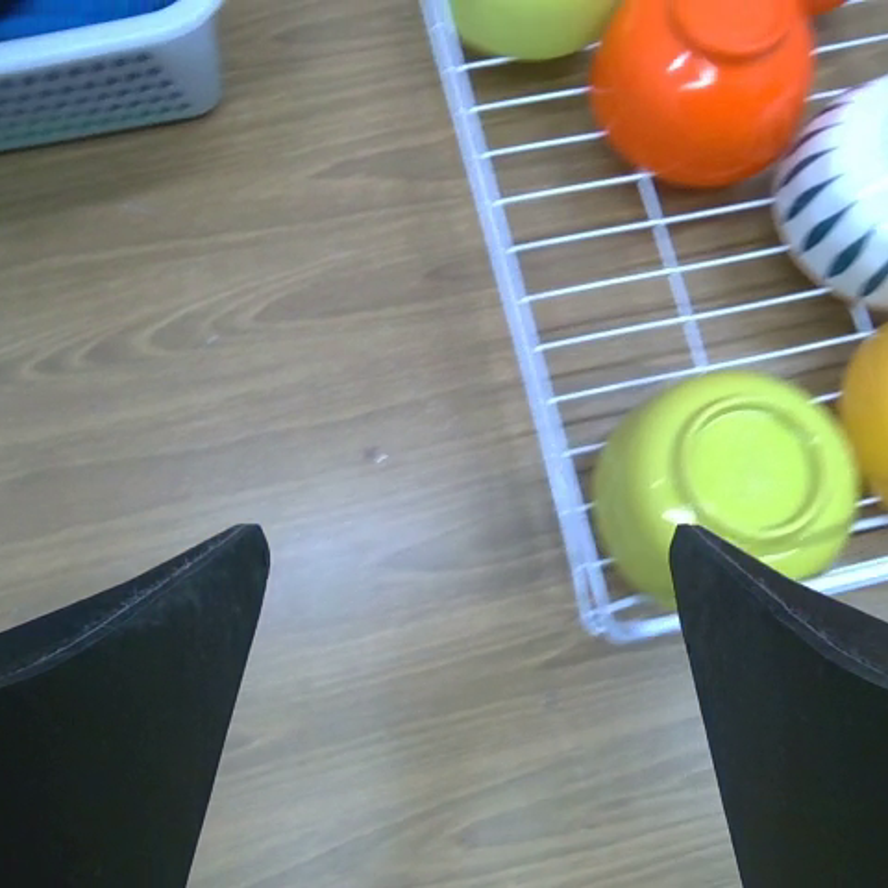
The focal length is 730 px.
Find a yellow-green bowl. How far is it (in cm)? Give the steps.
Position in the image: (733, 454)
Edge pixels: (592, 513), (852, 455)
Size in pixels = sqrt((852 - 592)**2 + (513 - 455)**2) = 266 px
Actual size ~ 10.9 cm
Distance = focal length * actual size / size in pixels = 730 * 10.9 / 266 = 29.9 cm
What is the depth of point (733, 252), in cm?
40.7
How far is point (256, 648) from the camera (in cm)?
35.8
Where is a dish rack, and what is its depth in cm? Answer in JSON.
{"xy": [600, 341], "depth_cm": 39.4}
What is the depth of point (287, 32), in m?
0.43
